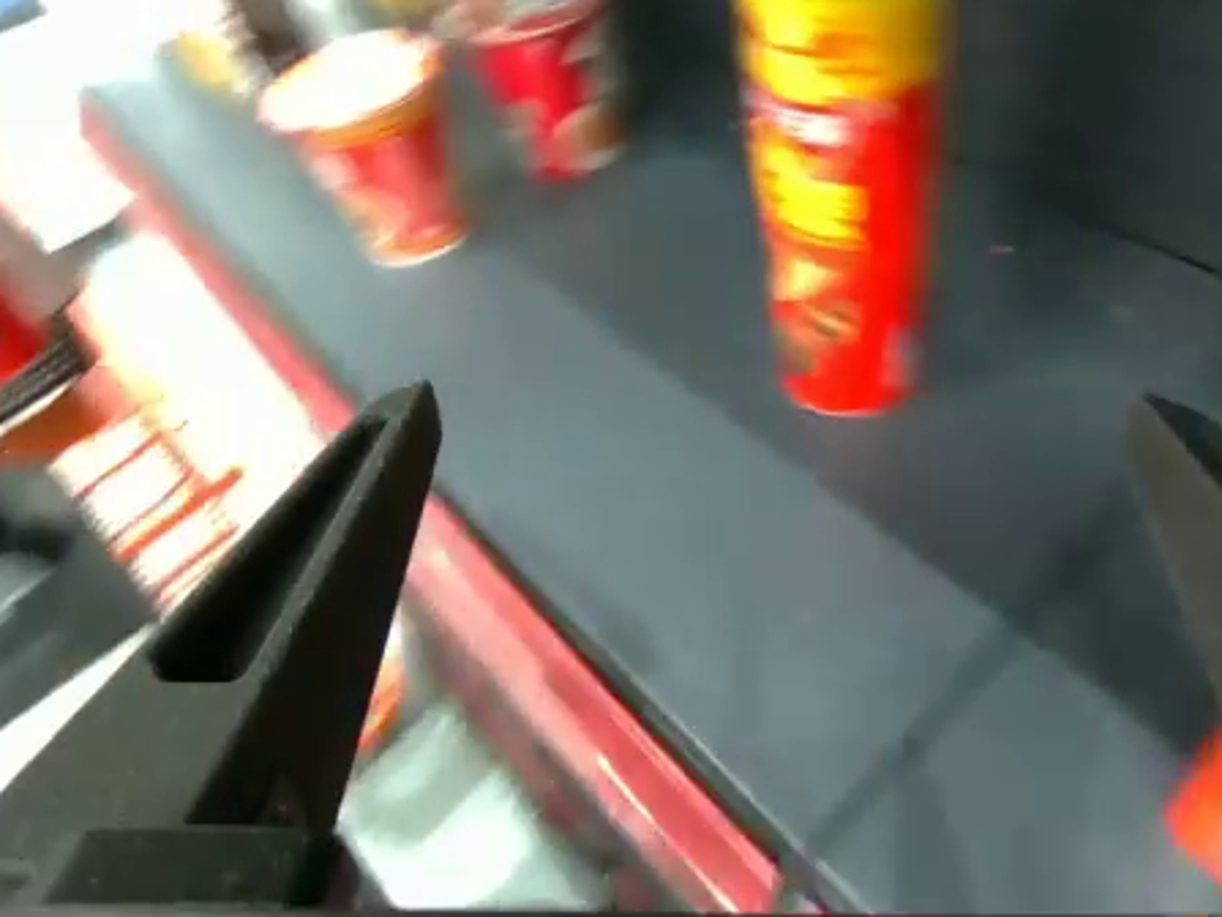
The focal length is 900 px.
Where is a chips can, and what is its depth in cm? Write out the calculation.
Pixel: (530, 15)
Endpoints: (497, 99), (610, 32)
Apparent span = sqrt((610 - 497)**2 + (99 - 32)**2) = 131 px
Physical span ~ 7.7 cm
Depth = focal length * physical span / apparent span = 900 * 7.7 / 131 = 52.9 cm
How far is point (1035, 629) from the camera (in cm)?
35.2
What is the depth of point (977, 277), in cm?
46.6
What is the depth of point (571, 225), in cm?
52.7
